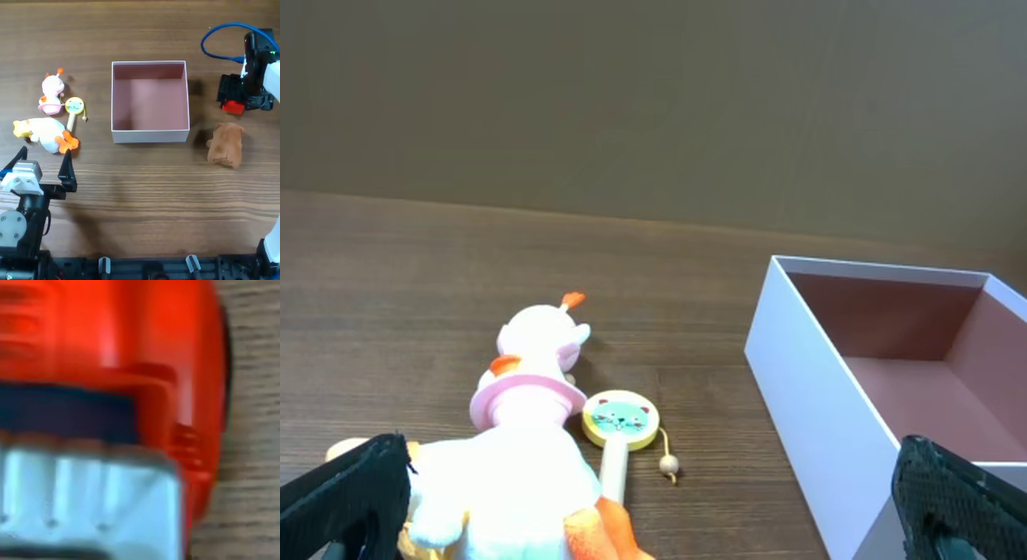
Question: Is the red toy truck at (16, 375) nearer the camera than the point at (255, 510), or is it the reverse? Tell me briefly.
Answer: The red toy truck at (16, 375) is the nearer one.

Question: What distance is the point at (48, 413) from the camera at? Tell me briefly.
Answer: About 0.061 meters.

Question: Say how far the point at (16, 397) is from the red toy truck at (16, 375). Tell me briefly.
Answer: Roughly 0.003 meters.

Question: I'd like the distance from the camera to the point at (34, 516). Tell me briefly.
Answer: Around 0.051 meters.

Question: At what distance from the camera does the point at (84, 464) appear? Tell me briefly.
Answer: The camera is 0.050 meters from the point at (84, 464).

Question: Would you say the point at (12, 364) lies more than 0.1 meters from where the camera is?
Answer: no

Question: Work out how far the point at (16, 397) is from the camera's viewpoint. Tell me briefly.
Answer: Estimated at 0.061 meters.

Question: Range to the point at (133, 397)? Tell me briefly.
Answer: 0.065 meters, roughly.

